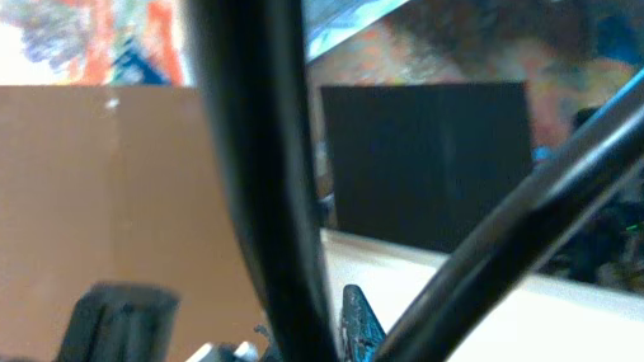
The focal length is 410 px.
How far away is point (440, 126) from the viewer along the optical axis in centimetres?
125.7

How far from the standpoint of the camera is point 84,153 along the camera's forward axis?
0.862m

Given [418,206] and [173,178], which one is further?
[418,206]

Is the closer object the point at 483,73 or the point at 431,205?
the point at 431,205

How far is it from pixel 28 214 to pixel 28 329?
221mm

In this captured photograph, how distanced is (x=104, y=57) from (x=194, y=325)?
1927mm

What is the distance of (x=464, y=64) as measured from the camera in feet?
10.236

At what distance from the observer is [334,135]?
1127 millimetres

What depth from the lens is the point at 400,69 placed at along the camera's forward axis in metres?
3.014

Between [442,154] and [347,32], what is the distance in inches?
82.77

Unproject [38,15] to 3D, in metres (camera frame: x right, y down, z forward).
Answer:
(-1.496, -0.874, 2.156)

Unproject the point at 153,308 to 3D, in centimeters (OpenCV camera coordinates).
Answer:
(-11.9, 8.9, 29.6)

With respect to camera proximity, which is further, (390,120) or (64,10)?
(64,10)

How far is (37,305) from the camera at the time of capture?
0.819 metres

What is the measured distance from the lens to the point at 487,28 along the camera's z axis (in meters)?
3.123

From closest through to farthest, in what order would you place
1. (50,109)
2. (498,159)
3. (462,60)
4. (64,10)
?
1. (50,109)
2. (498,159)
3. (64,10)
4. (462,60)

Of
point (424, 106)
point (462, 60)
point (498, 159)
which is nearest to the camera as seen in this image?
point (424, 106)

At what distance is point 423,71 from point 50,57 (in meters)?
2.382

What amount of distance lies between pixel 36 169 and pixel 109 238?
0.195 m

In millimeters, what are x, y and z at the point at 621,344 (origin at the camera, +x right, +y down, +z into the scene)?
(294, 160, 402)

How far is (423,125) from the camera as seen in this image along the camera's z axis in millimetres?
1235

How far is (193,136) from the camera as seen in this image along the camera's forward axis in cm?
95.8

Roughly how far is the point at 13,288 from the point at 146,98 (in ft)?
1.477
